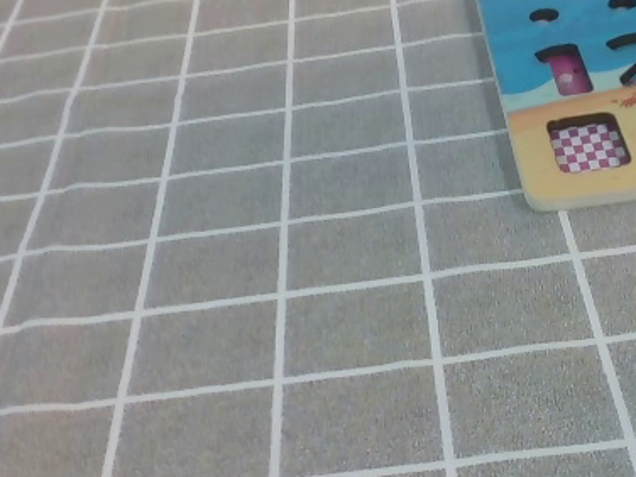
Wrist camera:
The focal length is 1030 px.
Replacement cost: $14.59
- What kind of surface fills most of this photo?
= It is a grey surface with a grid of white lines.
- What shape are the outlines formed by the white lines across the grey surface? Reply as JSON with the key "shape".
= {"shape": "rectangle"}
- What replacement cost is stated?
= $14.59
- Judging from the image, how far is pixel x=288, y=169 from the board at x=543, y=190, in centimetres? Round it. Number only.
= 10
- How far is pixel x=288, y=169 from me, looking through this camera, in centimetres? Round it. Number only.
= 38
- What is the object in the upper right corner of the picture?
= A colorful board with cutouts
